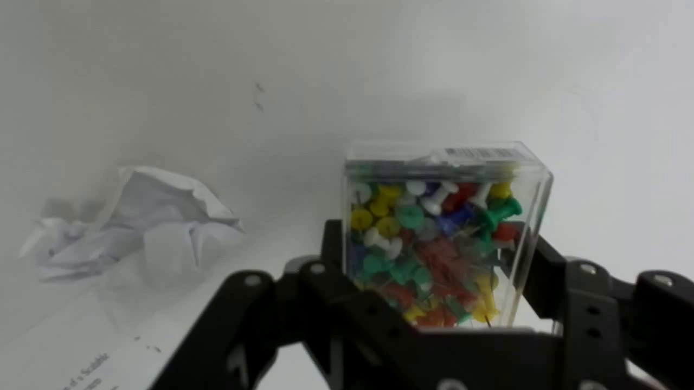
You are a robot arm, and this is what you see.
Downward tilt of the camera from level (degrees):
64
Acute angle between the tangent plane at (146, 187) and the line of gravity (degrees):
82
